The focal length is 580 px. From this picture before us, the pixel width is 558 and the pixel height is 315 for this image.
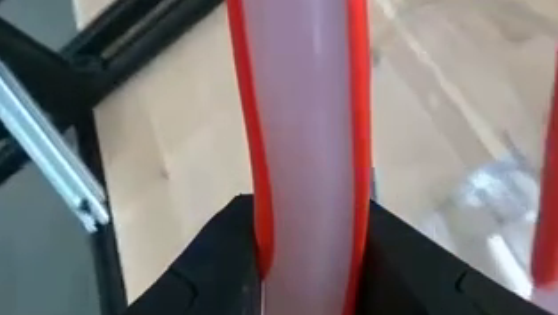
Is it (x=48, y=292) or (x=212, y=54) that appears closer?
(x=212, y=54)

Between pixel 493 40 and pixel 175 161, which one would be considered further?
pixel 175 161

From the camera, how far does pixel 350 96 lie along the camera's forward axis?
0.241 ft

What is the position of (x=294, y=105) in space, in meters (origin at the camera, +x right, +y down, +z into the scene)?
(0.002, -0.007, 0.073)

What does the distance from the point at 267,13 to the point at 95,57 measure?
0.417 m

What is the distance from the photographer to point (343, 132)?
0.245ft

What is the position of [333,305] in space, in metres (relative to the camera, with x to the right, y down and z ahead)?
(0.008, 0.021, 0.085)

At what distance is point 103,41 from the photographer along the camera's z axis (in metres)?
0.474

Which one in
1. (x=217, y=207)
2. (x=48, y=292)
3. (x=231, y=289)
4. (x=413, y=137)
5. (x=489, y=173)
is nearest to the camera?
(x=231, y=289)

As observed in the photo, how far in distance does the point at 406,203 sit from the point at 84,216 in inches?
9.26

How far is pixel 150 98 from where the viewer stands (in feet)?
1.419

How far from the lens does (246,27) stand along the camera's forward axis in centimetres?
7.0

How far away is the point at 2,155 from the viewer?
483 millimetres

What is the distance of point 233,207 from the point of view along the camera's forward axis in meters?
0.098

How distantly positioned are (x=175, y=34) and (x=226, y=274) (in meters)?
0.390

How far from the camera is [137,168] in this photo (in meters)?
0.409

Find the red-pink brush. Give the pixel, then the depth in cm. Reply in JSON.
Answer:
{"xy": [295, 31], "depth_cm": 7.0}

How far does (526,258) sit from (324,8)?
0.217 metres
